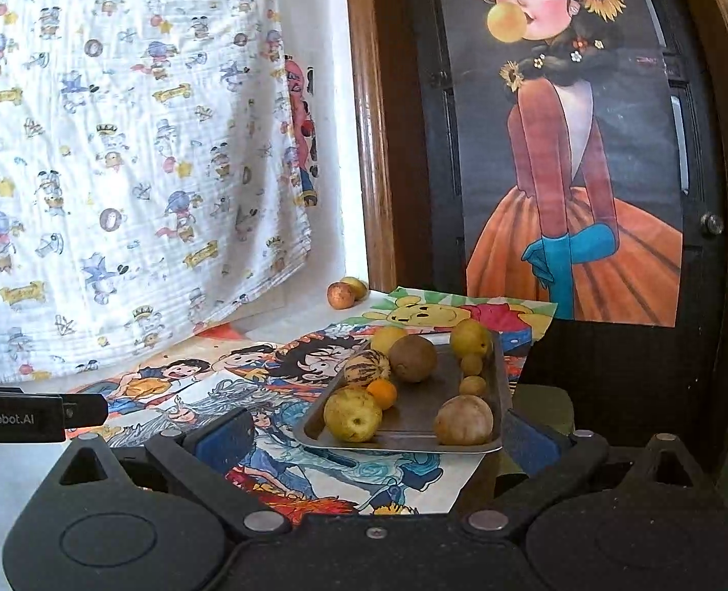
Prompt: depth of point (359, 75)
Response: Around 0.818 metres

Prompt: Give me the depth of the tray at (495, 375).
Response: Around 0.395 metres

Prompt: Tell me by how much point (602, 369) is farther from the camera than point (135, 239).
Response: Around 0.370 metres

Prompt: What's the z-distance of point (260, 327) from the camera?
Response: Around 0.737 metres

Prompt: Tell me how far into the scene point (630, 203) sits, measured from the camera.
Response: Around 0.736 metres

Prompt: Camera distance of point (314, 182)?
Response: Around 0.849 metres

